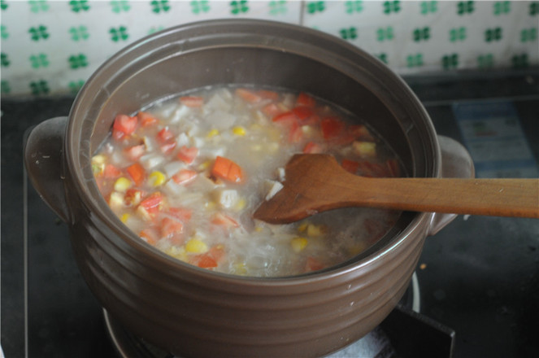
quick q: the pot handle at column 48, row 163 under 50 in from the cam? (Y/N) Y.
Now determine: the orange vegetable piece at column 227, row 170 or the pot rim at column 214, row 276, which is farther from the camera? The orange vegetable piece.
Estimate depth: pixel column 402, row 239. Approximately 21.9 in.
Compute the depth of pixel column 1, row 220 in camera coordinates. Approximately 29.2 in.
